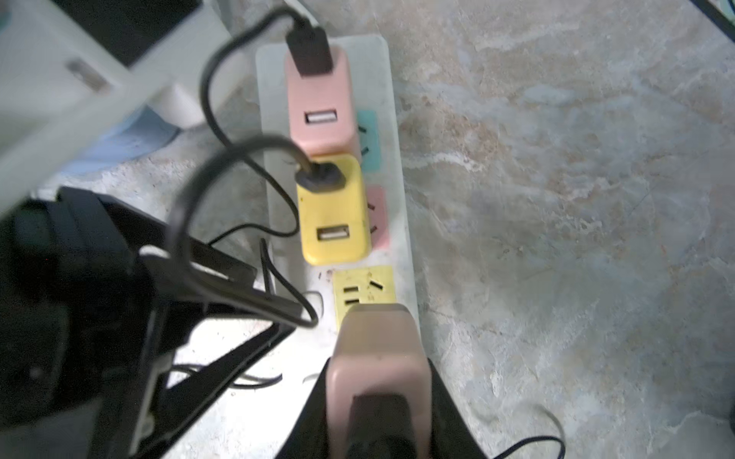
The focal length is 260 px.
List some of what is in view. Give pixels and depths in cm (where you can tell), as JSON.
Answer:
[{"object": "yellow socket", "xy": [364, 286], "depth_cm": 14.5}, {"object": "tan plug block", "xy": [374, 341]}, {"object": "power strip", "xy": [373, 88], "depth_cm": 15.2}, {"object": "yellow block", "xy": [334, 210], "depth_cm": 9.8}, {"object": "pink block", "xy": [320, 111], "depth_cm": 10.0}]

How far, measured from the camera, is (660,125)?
0.625ft

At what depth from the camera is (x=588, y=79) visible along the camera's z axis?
19.0 cm

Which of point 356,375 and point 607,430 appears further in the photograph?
point 607,430

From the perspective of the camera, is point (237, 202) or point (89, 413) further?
point (237, 202)

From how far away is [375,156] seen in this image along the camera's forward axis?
0.491 ft

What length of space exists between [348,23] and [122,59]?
0.161m

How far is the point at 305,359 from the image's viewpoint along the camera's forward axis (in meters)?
0.139

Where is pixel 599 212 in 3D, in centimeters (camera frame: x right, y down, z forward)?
(16.1, -0.9, 18.4)

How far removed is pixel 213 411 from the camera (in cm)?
16.1

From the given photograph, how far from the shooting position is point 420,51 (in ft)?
0.610

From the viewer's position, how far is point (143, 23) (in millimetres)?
66

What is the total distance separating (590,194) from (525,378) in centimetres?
12.9

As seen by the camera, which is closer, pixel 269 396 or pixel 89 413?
pixel 89 413

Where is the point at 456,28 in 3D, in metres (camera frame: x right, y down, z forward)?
(0.060, -0.135, 0.188)

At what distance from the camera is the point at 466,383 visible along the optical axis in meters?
0.173

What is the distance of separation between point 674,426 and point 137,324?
0.310 meters

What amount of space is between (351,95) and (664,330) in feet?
0.843
